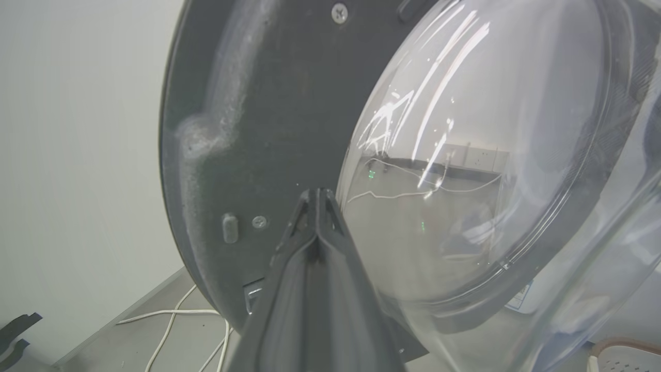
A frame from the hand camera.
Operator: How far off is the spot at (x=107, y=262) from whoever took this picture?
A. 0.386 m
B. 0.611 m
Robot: B. 0.611 m
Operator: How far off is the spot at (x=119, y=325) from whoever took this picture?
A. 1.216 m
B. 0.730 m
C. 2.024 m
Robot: B. 0.730 m
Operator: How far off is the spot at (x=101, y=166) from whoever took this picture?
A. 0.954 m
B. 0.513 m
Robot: B. 0.513 m
